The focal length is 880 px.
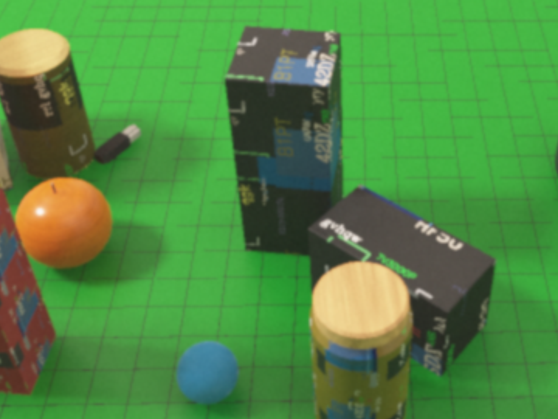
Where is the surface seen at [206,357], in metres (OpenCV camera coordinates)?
(-0.048, 0.101, 0.623)

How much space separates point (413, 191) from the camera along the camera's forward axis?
785 mm

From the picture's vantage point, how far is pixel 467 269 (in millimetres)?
618

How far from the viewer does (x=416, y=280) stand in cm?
61.4

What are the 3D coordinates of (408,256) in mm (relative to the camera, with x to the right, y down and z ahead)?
(93, 34, 630)

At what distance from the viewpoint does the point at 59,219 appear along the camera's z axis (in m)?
0.701

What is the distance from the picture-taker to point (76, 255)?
0.715 meters

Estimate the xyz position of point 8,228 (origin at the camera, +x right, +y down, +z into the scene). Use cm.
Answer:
(-17.5, 1.2, 60.4)

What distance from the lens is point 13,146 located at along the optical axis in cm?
86.1

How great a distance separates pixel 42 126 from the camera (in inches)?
30.56

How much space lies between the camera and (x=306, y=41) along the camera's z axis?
2.129 feet

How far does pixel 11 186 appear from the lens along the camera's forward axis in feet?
2.676
